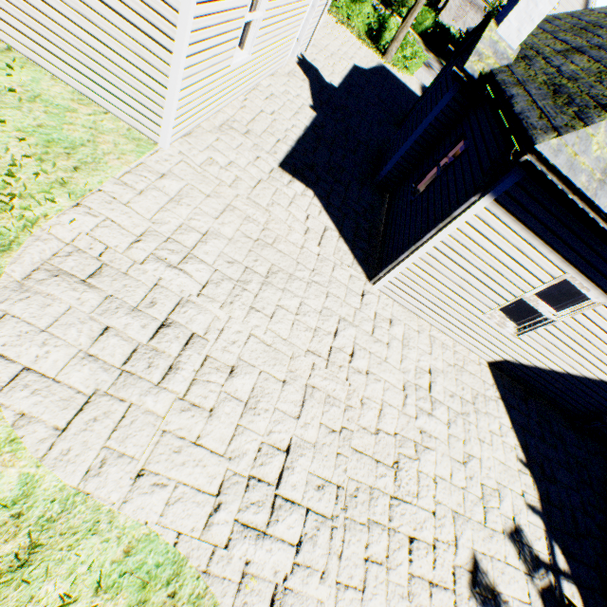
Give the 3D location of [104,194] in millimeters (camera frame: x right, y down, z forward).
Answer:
(-2915, -1593, 4453)

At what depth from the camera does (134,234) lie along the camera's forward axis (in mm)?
4375

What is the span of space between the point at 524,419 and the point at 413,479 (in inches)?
159

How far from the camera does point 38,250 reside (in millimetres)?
3648

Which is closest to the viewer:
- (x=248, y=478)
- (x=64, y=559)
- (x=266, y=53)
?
(x=64, y=559)

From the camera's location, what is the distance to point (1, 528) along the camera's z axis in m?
2.50

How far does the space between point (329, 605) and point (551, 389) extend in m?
7.17

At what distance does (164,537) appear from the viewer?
116 inches

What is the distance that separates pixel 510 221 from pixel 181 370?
5.34 m

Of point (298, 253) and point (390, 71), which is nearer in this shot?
point (298, 253)

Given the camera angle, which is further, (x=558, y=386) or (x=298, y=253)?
(x=558, y=386)

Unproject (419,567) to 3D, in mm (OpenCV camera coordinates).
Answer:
(1555, 3536, 4062)

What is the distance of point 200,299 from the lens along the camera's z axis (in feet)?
14.4

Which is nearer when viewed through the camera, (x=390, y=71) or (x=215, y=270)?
(x=215, y=270)

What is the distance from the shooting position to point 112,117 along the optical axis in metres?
5.27

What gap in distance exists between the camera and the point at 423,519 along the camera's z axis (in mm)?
4441

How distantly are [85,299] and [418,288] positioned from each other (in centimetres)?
564

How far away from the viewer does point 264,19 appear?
6355 millimetres

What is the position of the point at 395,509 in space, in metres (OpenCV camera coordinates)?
(1.31, 2.92, 4.30)

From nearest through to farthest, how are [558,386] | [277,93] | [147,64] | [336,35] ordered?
[147,64] < [558,386] < [277,93] < [336,35]

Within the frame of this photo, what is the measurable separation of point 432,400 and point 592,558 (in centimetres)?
433

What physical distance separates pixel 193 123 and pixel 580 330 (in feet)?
28.3

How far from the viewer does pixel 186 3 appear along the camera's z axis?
153 inches
